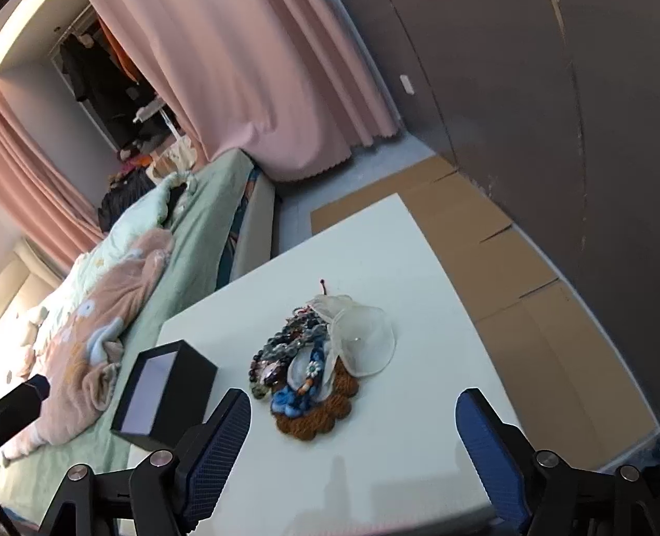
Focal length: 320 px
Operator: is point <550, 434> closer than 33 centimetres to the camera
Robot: no
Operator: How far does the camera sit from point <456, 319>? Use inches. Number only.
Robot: 9.0
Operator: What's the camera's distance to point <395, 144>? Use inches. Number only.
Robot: 65.4
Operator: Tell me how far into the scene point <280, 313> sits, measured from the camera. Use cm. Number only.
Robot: 35.0
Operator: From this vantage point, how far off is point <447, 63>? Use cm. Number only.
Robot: 72.6
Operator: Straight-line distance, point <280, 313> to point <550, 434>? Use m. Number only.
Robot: 0.533
